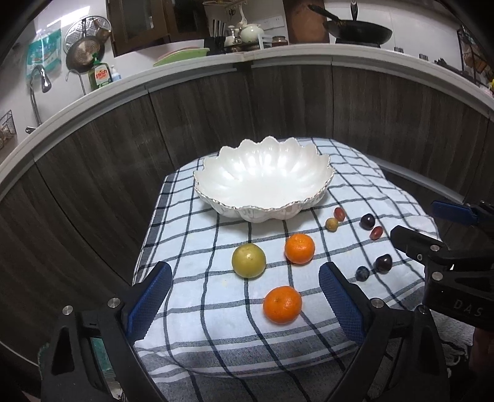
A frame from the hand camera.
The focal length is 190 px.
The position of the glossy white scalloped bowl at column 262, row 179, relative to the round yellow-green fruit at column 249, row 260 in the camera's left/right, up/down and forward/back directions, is 3.8 centimetres to the right, 13.7 centimetres up and 19.8 centimetres forward.
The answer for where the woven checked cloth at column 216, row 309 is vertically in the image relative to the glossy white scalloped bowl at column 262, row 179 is down.
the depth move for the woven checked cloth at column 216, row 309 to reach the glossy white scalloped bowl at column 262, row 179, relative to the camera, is farther
